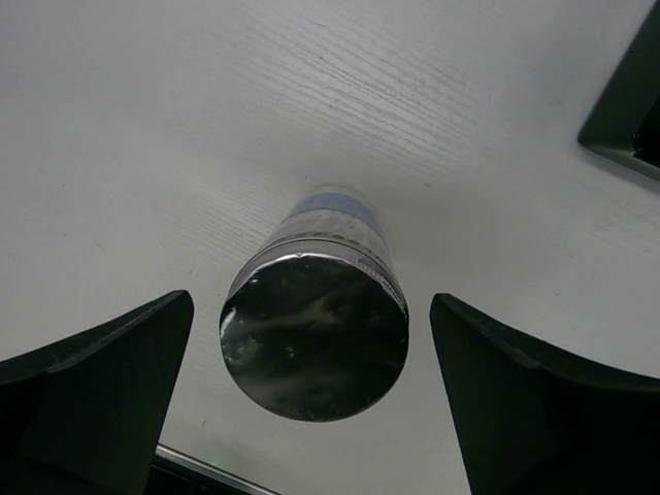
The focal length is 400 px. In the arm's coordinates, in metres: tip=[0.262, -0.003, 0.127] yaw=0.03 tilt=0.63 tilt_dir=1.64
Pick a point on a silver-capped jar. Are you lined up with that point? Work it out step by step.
Silver-capped jar: pixel (315, 315)
Spot straight below the gripper: (311, 299)
Gap right in the picture ≈ 0.003 m
Gap up in the picture ≈ 0.009 m (measured in the arm's xy plane; from this camera angle, the point appears below the landing spot)
Picture right, in the arm's axes = (cos(yaw), sin(yaw)) = (cos(0.03), sin(0.03)) = (1.000, 0.030)
Picture up, in the arm's axes = (-sin(yaw), cos(yaw)) = (-0.030, 1.000)
Move = gap right × picture right + gap up × picture up = 0.003 × (1.000, 0.030) + 0.009 × (-0.030, 1.000) = (0.003, 0.009) m
Goal = tip + move = (0.262, -0.003) + (0.003, 0.009) = (0.265, 0.006) m
Length of the move = √(0.003² + 0.009²) = 0.009 m
Lined up (within 0.02 m)? 0.009 < 0.02, so yes
